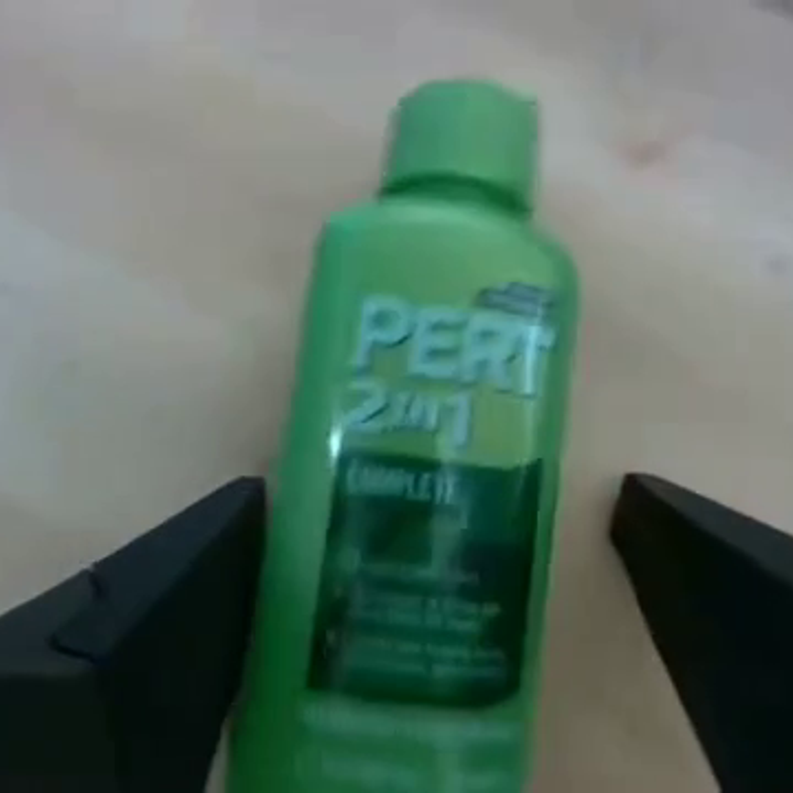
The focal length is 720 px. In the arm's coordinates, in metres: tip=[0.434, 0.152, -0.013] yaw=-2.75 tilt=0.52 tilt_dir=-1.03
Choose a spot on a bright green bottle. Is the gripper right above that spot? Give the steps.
Bright green bottle: pixel (430, 461)
Spot straight below the gripper: (461, 514)
Error right in the picture ≈ -0.003 m
Error up in the picture ≈ 0.006 m
Picture right, in the arm's axes = (cos(yaw), sin(yaw)) = (cos(-2.75), sin(-2.75)) = (-0.924, -0.382)
Picture up, in the arm's axes = (-sin(yaw), cos(yaw)) = (0.382, -0.924)
Move = error right × picture right + error up × picture up = -0.003 × (-0.924, -0.382) + 0.006 × (0.382, -0.924) = (0.005, -0.004) m
Target = tip + move = (0.434, 0.152) + (0.005, -0.004) = (0.439, 0.148) m
Length of the move = √(0.005² + (-0.004)²) = 0.006 m
Lined up (within 0.02 m)? 0.006 < 0.02, so yes
